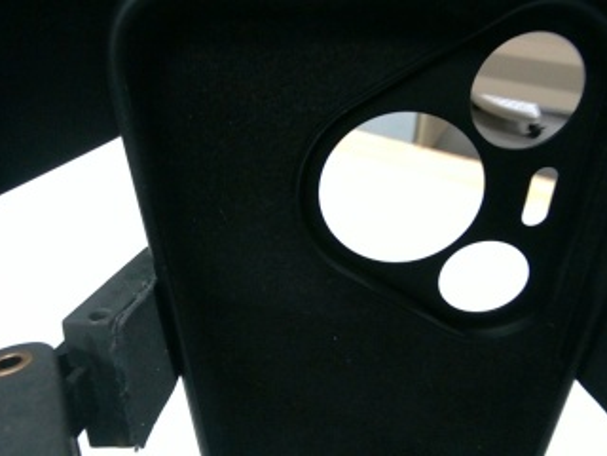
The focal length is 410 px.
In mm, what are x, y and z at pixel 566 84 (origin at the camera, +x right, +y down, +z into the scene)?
(793, -433, 1182)

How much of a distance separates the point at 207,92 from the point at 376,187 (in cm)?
35.6

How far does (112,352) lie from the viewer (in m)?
0.066

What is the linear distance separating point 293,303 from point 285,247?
0.011 meters

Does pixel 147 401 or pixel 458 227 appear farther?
pixel 458 227

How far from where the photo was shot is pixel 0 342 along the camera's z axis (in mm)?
285

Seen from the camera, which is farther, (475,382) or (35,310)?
(35,310)

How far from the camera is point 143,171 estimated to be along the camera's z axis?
0.067 metres

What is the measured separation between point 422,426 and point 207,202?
0.063 metres

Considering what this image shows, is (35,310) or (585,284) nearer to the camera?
(585,284)

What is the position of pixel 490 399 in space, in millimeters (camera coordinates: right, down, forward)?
(38, 35, 81)

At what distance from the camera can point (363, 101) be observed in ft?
0.200

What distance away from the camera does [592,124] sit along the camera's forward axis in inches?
2.36

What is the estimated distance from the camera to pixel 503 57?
123.8 cm

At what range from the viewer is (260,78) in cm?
6.1

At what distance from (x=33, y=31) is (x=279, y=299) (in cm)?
136.0

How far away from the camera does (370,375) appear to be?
8.1 centimetres

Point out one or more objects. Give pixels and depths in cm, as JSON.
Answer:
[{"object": "black phone case", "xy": [312, 285], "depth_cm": 7.5}]
